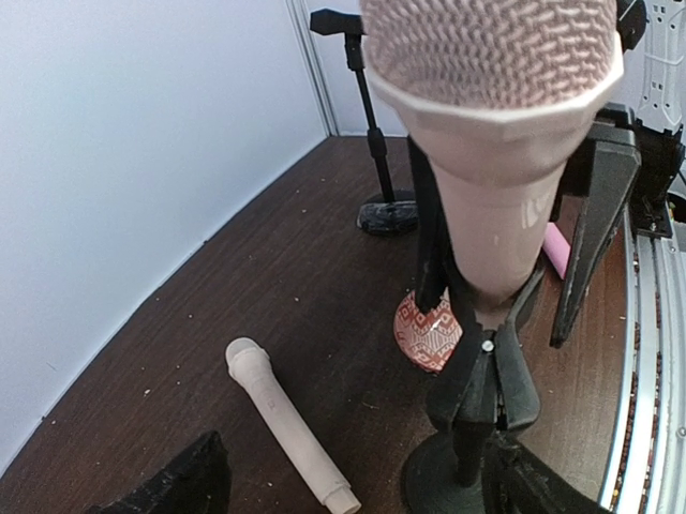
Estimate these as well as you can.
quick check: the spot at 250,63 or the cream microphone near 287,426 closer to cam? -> cream microphone near 287,426
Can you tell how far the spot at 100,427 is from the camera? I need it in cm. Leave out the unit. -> 39.0
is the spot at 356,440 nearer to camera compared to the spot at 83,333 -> yes
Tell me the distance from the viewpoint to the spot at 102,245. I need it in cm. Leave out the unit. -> 52.2
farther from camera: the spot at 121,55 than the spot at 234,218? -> no
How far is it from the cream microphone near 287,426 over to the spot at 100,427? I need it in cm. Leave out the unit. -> 31.1
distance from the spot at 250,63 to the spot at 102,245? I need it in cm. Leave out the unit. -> 49.8
